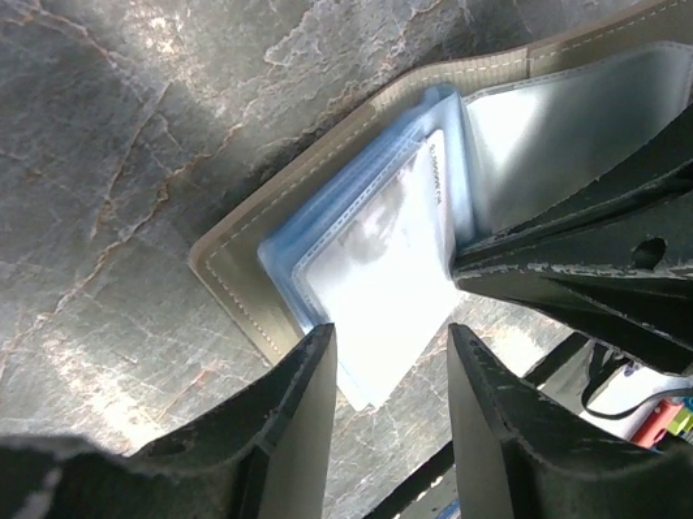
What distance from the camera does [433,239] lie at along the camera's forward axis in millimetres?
173

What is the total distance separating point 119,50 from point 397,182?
0.07 meters

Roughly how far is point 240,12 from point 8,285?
0.227 ft

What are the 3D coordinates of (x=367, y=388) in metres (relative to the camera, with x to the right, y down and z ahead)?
(0.008, 0.044, 0.191)

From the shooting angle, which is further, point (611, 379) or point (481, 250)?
point (611, 379)

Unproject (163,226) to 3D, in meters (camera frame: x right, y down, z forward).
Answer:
(-0.040, -0.007, 0.128)

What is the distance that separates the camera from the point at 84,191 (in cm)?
11.3

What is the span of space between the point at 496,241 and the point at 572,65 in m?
0.06

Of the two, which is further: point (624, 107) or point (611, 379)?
point (611, 379)

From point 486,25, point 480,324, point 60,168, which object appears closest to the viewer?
point 60,168

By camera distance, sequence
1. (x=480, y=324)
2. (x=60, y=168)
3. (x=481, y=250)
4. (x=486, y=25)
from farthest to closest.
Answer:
(x=480, y=324), (x=481, y=250), (x=486, y=25), (x=60, y=168)

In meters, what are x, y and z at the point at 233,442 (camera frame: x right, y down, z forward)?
(-0.014, 0.024, 0.075)

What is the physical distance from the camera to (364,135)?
144mm

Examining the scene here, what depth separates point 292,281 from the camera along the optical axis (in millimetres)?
141

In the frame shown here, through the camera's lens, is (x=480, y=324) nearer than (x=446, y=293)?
No

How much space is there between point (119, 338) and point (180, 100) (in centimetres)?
5.9

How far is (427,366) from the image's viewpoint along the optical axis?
0.24 meters

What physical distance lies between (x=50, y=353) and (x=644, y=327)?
15.3 centimetres

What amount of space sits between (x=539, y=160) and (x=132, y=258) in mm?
116

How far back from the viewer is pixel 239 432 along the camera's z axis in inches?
3.15

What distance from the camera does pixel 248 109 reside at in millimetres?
124

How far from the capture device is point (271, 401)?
9.3 centimetres

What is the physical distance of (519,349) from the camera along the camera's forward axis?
297 mm
